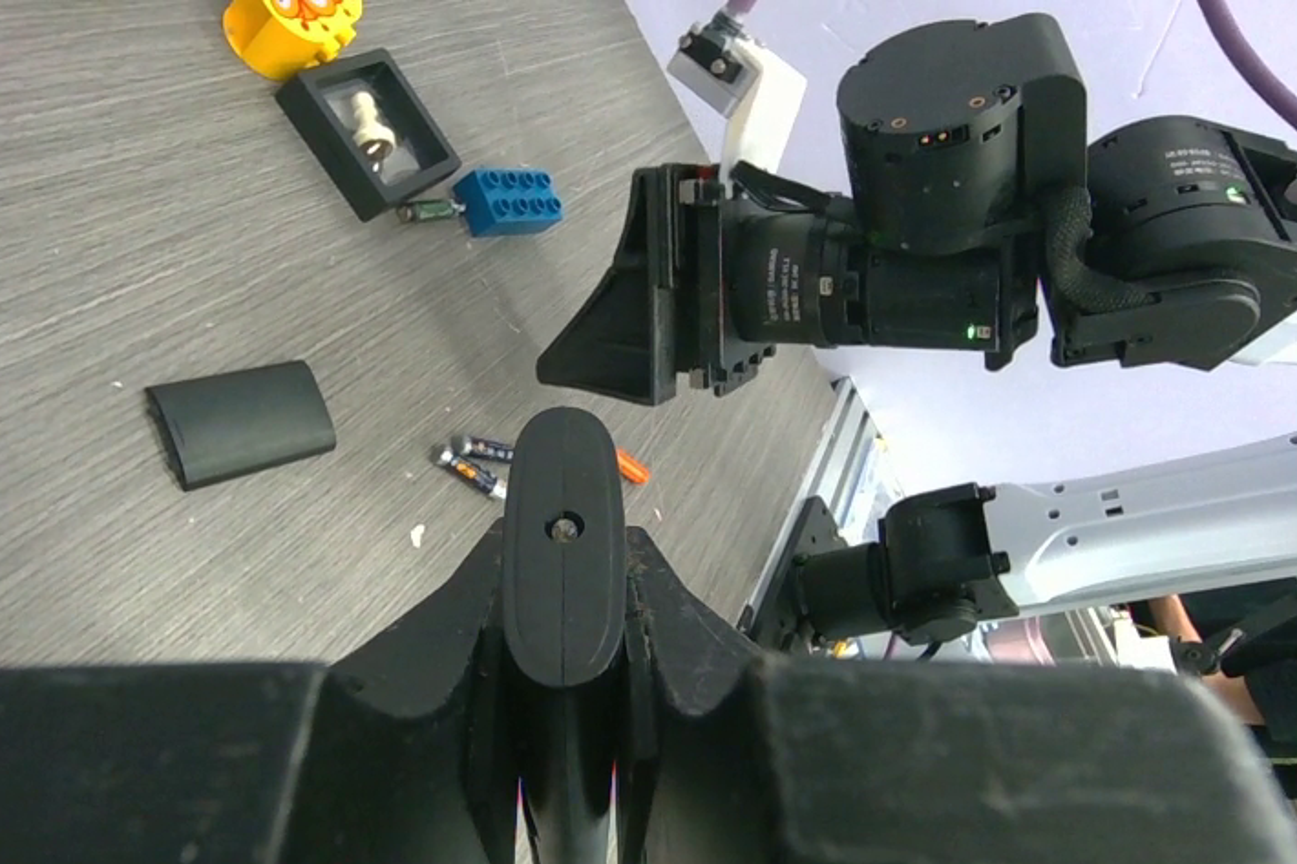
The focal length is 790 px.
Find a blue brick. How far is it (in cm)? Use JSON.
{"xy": [506, 196], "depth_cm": 44.1}
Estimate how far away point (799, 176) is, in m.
0.71
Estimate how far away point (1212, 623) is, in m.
1.31
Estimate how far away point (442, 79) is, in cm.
46.1
